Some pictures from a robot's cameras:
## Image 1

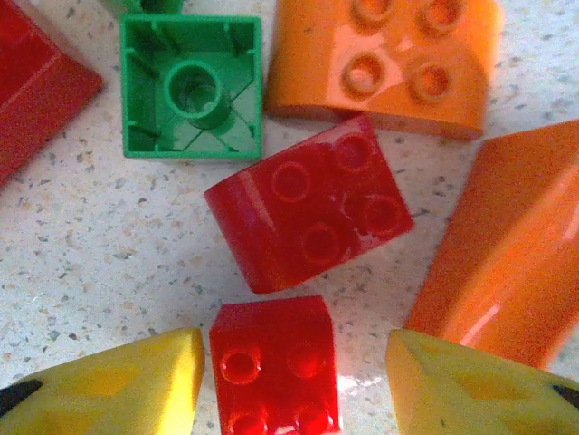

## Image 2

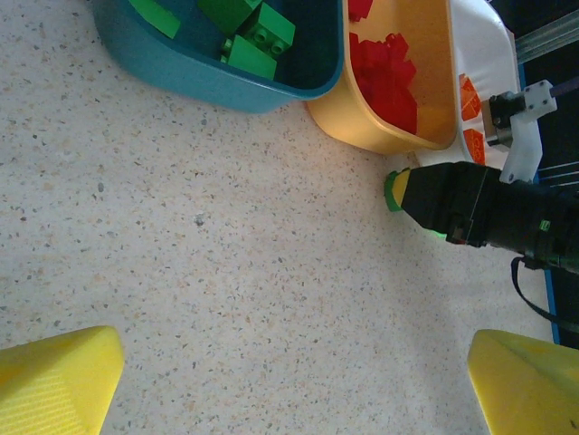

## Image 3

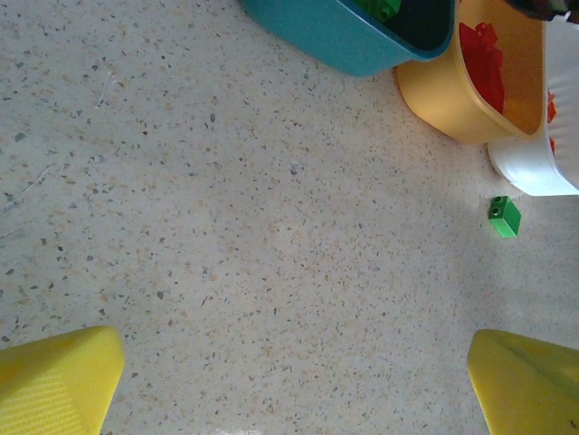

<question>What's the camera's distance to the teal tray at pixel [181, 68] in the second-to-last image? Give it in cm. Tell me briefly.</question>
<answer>Around 19.5 centimetres.</answer>
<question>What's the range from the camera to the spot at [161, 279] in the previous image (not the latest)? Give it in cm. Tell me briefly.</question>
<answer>22.1 centimetres, roughly.</answer>
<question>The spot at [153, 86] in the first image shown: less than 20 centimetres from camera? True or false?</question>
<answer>True.</answer>
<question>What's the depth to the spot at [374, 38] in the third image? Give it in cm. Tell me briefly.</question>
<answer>21.1 centimetres.</answer>
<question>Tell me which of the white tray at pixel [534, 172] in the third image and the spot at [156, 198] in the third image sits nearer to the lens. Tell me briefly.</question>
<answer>That's the spot at [156, 198] in the third image.</answer>
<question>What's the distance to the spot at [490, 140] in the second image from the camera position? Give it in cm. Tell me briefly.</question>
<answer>It's about 29.0 centimetres away.</answer>
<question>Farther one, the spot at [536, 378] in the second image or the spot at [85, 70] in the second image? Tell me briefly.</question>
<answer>The spot at [85, 70] in the second image, it's more distant.</answer>
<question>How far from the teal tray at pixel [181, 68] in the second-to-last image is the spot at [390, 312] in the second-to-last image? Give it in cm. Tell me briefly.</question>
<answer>roughly 28.4 centimetres</answer>
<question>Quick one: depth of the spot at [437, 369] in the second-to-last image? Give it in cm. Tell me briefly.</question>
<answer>It's about 38.5 centimetres away.</answer>
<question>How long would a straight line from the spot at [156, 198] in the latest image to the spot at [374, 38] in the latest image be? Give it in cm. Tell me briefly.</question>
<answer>Straight line: 15.8 centimetres.</answer>
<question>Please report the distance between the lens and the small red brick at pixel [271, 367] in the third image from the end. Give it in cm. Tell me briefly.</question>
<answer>Its depth is about 8.6 centimetres.</answer>
